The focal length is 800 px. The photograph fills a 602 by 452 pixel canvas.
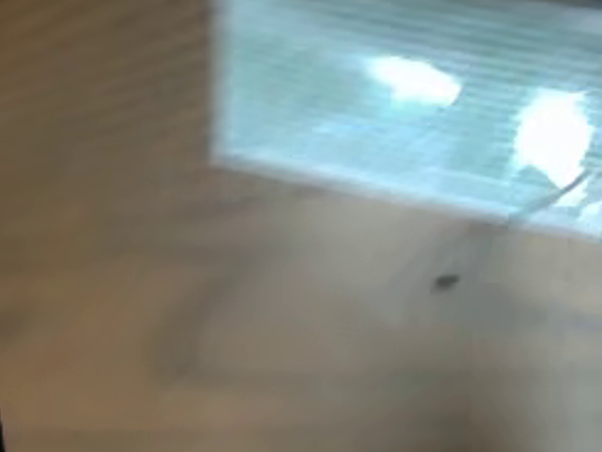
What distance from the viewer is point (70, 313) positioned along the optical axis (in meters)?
0.257

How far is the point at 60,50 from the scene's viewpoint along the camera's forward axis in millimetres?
197

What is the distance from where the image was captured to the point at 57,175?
22.3cm

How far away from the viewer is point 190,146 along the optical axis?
0.206 m

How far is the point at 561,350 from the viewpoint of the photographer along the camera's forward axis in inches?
8.58

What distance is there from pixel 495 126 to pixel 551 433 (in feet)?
0.414

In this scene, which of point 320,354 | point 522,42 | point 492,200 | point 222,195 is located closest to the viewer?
point 522,42

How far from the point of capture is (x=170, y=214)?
222 millimetres

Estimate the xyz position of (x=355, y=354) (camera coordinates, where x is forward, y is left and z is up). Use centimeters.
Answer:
(23.9, -1.6, -3.8)

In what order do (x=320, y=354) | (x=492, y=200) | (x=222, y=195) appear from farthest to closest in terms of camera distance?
1. (x=320, y=354)
2. (x=222, y=195)
3. (x=492, y=200)

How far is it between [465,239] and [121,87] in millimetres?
95

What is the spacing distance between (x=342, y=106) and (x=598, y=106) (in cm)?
4.7

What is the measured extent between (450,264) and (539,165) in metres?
0.061

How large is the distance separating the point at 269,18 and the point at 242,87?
1.7 cm

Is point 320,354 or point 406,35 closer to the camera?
point 406,35

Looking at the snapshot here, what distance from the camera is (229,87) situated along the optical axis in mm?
161

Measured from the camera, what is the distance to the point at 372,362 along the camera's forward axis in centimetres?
23.9

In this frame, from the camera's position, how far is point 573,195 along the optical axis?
155 millimetres

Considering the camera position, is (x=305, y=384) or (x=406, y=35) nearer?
(x=406, y=35)

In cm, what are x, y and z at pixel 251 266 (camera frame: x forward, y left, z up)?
(22.7, 1.4, -1.1)

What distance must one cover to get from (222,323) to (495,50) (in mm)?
134

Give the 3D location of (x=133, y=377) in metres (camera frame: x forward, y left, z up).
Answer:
(0.270, 0.056, -0.050)

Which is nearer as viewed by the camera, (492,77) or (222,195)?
(492,77)
